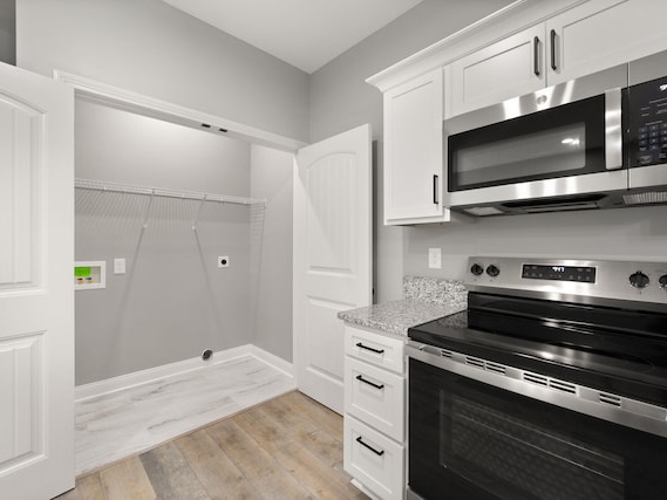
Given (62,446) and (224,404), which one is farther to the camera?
(224,404)

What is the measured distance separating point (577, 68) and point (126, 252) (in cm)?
316

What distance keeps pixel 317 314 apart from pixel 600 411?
6.06 feet

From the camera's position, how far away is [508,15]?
4.37 ft

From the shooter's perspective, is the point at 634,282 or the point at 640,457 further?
the point at 634,282

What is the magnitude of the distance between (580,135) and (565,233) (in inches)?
19.0

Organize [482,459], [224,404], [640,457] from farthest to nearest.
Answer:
1. [224,404]
2. [482,459]
3. [640,457]

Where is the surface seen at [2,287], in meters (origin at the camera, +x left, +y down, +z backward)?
(1.47, 0.17, -1.36)

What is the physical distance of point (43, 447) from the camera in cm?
147

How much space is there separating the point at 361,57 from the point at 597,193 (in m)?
1.85

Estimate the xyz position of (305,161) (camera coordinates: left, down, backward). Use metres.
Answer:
(0.24, -0.73, -2.60)

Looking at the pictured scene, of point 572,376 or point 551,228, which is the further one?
point 551,228

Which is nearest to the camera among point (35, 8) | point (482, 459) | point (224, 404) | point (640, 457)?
point (640, 457)

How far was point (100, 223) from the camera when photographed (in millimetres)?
2556

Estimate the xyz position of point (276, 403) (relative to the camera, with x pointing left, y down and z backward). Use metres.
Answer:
(0.45, 1.20, -2.48)

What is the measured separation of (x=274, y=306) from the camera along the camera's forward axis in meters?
3.25

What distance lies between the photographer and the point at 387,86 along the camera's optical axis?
1.80 meters

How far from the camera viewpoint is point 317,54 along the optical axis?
2515 mm

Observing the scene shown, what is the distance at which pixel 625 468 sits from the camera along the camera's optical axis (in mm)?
854

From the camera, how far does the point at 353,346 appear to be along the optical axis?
1594mm

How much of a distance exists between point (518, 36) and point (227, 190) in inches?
108

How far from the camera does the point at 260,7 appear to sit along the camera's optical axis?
2003mm

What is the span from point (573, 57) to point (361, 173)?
1196 millimetres
